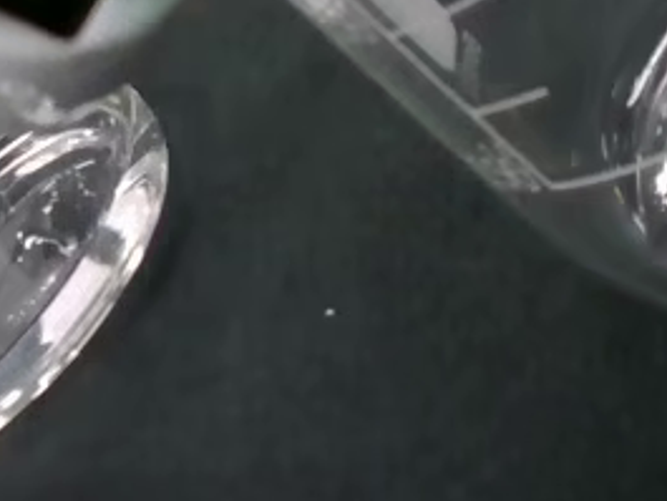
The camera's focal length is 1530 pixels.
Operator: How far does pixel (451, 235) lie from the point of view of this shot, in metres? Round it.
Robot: 0.16 metres.
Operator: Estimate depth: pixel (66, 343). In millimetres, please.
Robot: 193 millimetres.
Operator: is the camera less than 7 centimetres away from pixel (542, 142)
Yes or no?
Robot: No.
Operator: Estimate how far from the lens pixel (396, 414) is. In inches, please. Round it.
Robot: 6 inches.
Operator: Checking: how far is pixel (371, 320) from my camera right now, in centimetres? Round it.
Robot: 16 centimetres.
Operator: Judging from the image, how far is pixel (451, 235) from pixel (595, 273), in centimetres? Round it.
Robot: 2 centimetres.
